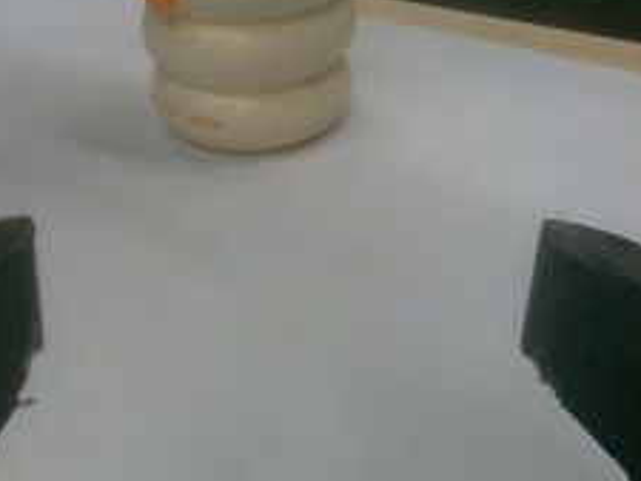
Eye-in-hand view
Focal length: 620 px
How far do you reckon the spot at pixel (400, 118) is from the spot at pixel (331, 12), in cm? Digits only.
7.6
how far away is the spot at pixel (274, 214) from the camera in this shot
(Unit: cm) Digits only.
26.4
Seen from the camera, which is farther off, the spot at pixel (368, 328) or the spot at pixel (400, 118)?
spot at pixel (400, 118)
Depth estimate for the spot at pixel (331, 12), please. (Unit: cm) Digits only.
27.3
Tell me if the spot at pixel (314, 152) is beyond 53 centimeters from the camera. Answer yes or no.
no
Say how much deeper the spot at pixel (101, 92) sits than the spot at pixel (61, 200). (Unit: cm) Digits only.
7.9
